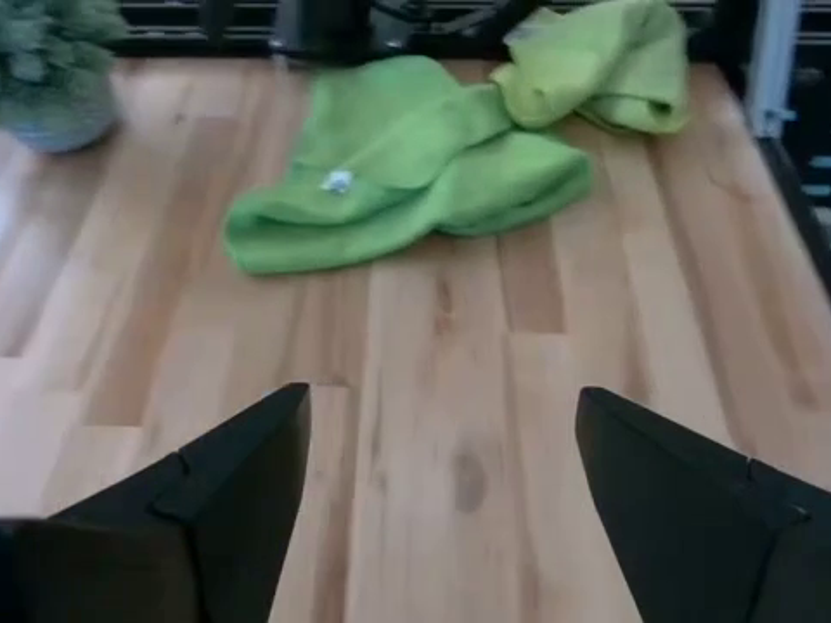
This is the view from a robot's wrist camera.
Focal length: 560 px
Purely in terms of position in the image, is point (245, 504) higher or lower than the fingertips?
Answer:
lower
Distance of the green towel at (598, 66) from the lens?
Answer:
44.8cm
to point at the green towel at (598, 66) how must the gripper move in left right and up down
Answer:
right by 14.4cm, then up by 9.2cm
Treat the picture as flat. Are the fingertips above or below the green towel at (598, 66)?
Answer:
below
